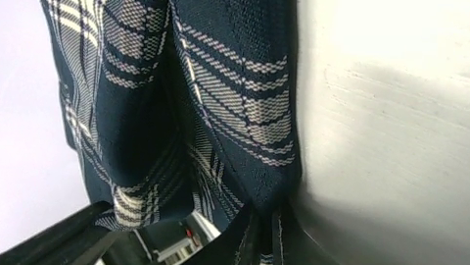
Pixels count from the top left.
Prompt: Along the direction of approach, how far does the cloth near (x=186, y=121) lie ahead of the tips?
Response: 3.2 cm from the fingertips.

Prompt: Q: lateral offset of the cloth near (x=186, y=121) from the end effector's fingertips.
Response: Just about 3.6 cm left.

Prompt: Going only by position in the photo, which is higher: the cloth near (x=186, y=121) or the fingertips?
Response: In the photo, the cloth near (x=186, y=121) appears higher than the fingertips.

